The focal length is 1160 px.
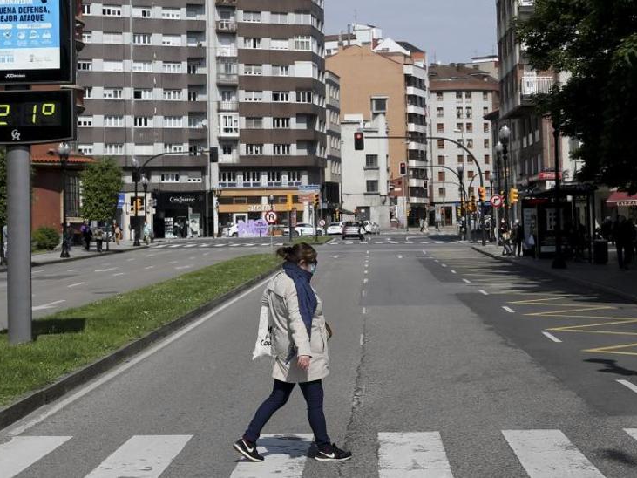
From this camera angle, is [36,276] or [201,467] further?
[36,276]

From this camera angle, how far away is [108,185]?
260 ft

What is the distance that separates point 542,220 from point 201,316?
27822mm

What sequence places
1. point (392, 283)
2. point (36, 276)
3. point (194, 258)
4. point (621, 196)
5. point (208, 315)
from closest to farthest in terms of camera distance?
point (208, 315), point (392, 283), point (36, 276), point (194, 258), point (621, 196)

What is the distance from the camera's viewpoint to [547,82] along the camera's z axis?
76.2 m

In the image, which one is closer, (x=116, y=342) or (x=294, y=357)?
(x=294, y=357)

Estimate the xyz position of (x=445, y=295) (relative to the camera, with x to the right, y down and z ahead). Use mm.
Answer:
(3134, 1385, 28614)

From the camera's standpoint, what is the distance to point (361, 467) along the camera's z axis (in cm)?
845

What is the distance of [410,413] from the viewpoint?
1091cm

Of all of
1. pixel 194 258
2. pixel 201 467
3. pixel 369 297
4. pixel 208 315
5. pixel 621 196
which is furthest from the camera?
pixel 621 196

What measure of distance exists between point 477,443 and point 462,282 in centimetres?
2515

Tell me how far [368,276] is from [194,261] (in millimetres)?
17326

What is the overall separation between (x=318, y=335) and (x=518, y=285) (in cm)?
2432

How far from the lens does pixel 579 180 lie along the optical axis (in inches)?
1722

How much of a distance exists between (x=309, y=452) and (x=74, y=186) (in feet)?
230

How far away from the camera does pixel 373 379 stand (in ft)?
43.8

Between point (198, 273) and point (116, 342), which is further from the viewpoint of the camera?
point (198, 273)

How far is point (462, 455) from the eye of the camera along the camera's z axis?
884 cm

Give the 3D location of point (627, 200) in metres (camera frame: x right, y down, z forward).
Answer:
(19.87, -2.49, 74.69)

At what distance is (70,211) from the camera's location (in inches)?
3025

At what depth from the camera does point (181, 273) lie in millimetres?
41938

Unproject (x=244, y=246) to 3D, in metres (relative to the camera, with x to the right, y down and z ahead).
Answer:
(-4.91, 0.49, 76.97)

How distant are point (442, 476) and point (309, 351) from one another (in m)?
1.32
